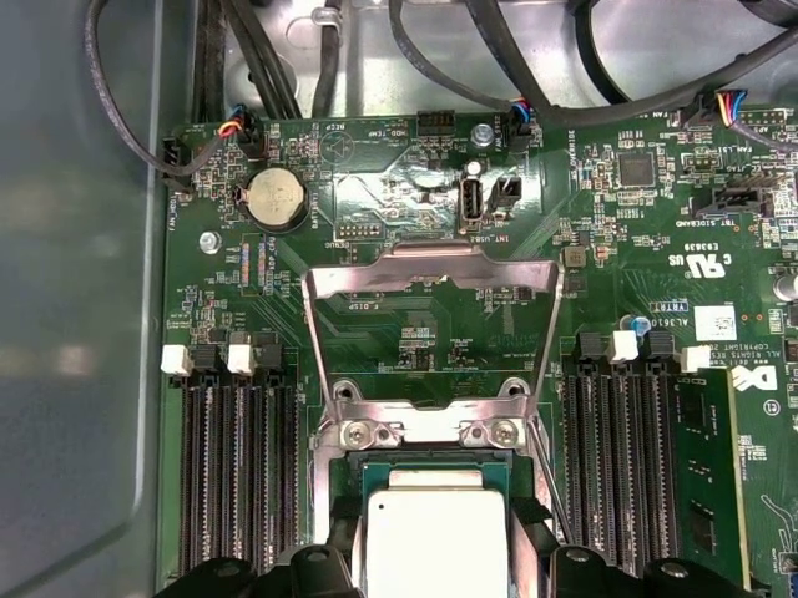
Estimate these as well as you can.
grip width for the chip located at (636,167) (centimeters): 1
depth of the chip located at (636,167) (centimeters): 17
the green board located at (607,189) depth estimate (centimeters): 17
